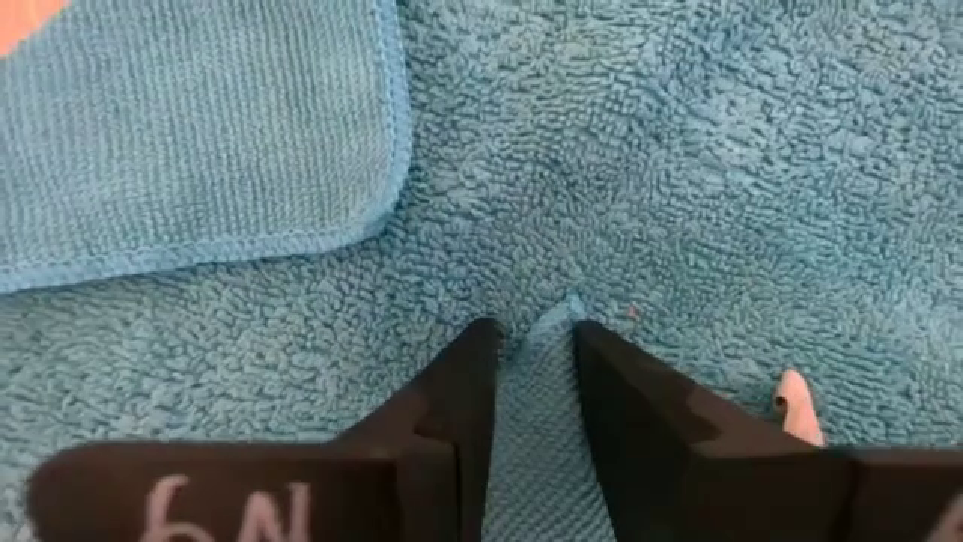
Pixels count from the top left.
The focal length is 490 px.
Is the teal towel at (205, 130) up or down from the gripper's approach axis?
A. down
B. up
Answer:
B
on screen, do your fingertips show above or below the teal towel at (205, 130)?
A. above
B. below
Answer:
B
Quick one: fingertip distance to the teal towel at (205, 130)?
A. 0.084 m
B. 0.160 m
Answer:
A
